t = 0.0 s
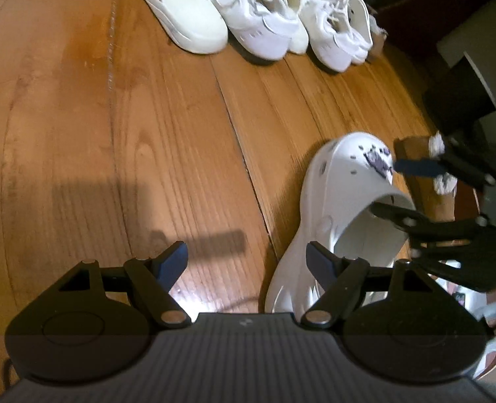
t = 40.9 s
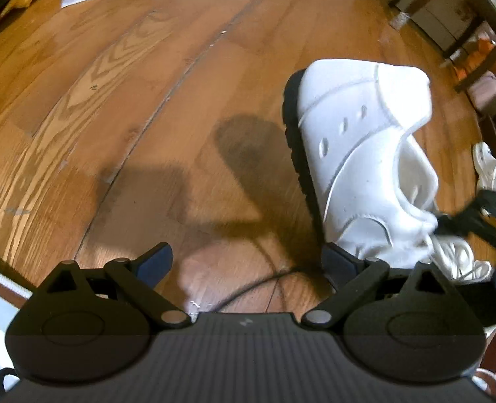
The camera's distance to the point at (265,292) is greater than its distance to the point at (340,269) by 15.3 cm.
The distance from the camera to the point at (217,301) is 25.1 cm.
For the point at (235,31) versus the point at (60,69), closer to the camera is the point at (60,69).
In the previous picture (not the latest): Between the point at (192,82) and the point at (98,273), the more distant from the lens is the point at (192,82).
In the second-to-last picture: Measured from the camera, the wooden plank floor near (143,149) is 24.0 cm away.
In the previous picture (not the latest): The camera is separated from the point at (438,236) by 13.2 cm.
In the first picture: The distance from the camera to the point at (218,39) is 28.9 cm.
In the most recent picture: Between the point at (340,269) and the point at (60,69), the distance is 43.5 cm.
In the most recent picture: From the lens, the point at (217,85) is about 31.5 cm away.
